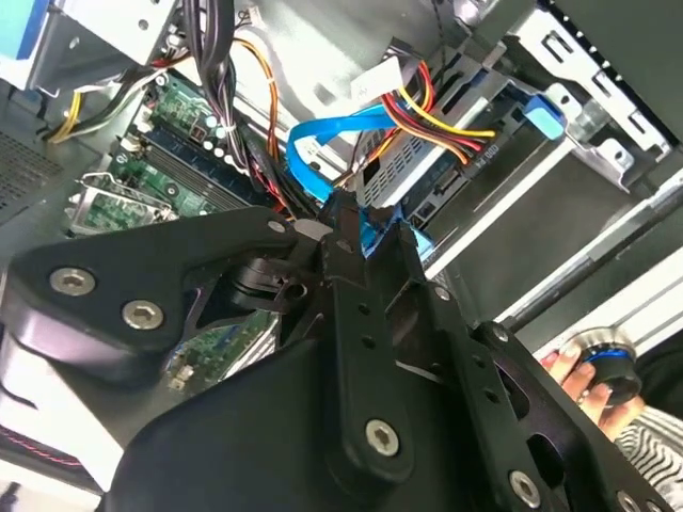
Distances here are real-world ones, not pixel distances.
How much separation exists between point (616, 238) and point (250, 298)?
0.165m

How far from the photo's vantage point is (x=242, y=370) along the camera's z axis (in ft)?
0.238

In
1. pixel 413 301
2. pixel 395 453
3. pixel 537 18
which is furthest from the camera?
pixel 537 18

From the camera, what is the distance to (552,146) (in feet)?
0.590

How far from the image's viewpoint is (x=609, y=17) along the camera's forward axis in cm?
13.6

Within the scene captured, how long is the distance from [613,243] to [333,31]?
8.86 inches

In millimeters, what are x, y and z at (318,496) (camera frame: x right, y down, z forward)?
(-3, 33, 58)

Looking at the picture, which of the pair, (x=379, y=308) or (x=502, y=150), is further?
(x=502, y=150)

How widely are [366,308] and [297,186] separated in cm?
19.8

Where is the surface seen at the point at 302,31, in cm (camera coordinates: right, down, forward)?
(-2.6, -15.6, 29.5)

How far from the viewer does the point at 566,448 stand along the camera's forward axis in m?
0.089

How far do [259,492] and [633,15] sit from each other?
17.2 cm

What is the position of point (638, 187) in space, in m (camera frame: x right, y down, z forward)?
(0.123, -0.028, 0.172)

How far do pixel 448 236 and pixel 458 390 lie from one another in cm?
13.1

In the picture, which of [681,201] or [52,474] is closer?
[681,201]

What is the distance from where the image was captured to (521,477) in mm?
66

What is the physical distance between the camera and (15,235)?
264 mm

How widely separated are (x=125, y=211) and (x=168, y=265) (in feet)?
1.028

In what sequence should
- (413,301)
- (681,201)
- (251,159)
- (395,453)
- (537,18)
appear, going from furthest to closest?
1. (251,159)
2. (681,201)
3. (537,18)
4. (413,301)
5. (395,453)

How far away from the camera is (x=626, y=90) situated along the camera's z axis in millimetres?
152

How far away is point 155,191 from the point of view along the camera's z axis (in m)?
0.343

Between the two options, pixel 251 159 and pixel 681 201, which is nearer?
pixel 681 201

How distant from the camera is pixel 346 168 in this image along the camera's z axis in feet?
1.124
